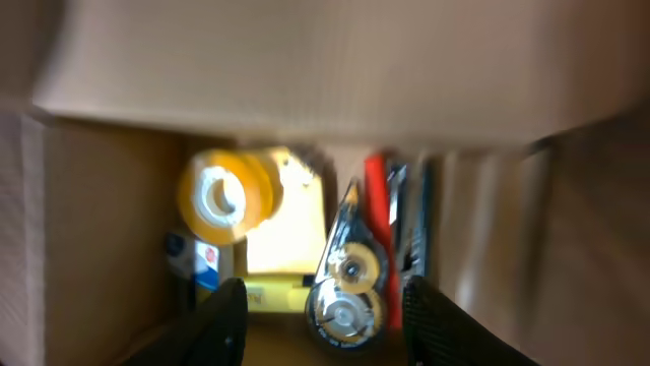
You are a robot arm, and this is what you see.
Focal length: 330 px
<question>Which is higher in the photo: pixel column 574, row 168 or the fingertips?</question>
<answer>Pixel column 574, row 168.</answer>
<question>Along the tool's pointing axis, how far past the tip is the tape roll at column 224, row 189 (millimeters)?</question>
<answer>About 116 millimeters.</answer>
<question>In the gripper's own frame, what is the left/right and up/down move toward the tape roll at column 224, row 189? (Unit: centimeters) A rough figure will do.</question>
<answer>Left: 6 centimeters, down: 2 centimeters.</answer>
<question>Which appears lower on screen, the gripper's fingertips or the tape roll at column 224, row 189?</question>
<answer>The gripper's fingertips.</answer>
